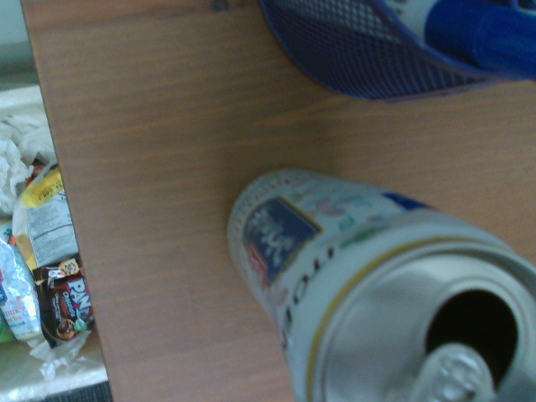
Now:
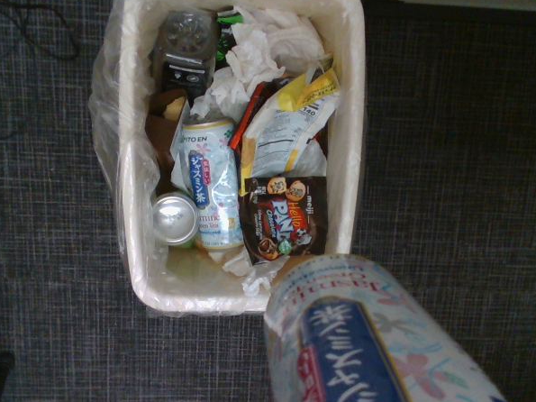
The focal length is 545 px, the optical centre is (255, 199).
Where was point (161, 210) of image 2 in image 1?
out of view
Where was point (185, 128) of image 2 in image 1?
out of view
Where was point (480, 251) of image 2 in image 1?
hidden
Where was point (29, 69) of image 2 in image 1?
out of view
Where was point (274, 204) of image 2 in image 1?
[70, 285]
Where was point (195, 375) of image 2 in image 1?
out of view
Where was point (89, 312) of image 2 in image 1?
out of view
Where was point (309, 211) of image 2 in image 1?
hidden
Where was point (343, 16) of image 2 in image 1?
hidden
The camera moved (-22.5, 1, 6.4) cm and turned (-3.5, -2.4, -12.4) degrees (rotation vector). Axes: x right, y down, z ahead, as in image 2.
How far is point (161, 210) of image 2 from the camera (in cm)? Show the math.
Same point in image 1: out of view, so can't triangulate
Estimated depth ≈ 57.0 cm
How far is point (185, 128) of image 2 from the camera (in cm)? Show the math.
Same point in image 1: out of view, so can't triangulate
Estimated depth ≈ 57.6 cm
